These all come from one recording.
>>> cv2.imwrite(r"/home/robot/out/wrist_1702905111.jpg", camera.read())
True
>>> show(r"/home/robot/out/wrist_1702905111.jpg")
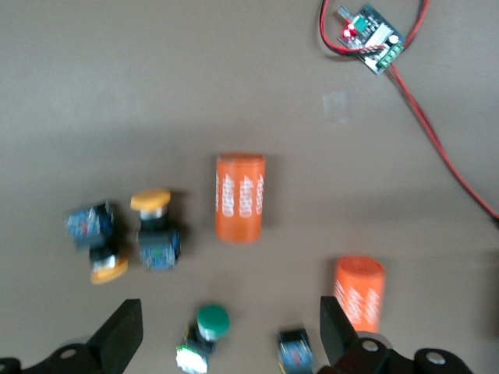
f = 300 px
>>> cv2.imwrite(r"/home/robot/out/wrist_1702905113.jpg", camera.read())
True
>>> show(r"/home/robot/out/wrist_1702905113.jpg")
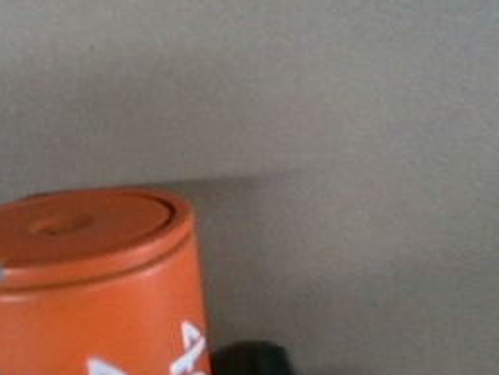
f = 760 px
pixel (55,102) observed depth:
0.14 m
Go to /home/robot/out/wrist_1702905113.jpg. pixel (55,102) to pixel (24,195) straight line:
0.02 m
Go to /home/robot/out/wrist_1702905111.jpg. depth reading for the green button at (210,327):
0.33 m
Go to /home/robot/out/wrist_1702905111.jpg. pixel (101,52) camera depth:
0.28 m
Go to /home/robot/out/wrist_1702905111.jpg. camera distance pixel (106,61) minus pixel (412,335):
-0.07 m
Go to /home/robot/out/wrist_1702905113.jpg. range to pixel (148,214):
0.13 m
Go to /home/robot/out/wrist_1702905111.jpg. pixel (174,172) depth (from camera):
0.31 m
